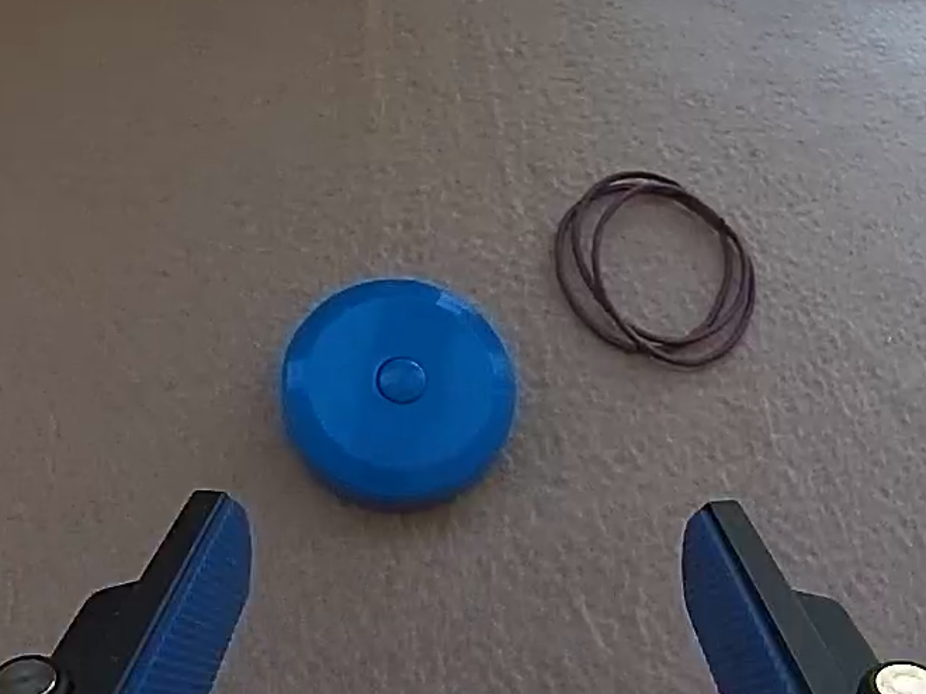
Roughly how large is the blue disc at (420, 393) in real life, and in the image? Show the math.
True span ≈ 4.9 cm
Opposite edges: (280, 393), (514, 393)
Apparent span = 514 − 280 = 234 px
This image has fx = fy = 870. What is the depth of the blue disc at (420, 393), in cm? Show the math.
Depth = focal length × true span / apparent span = 870 × 4.9 / 234 = 18.2 cm
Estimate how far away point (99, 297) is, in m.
0.19
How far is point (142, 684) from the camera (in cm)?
7.5
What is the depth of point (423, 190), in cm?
22.0
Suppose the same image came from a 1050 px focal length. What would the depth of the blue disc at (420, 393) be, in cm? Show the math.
Depth = focal length × true span / apparent span = 1050 × 4.9 / 234 = 22.0 cm
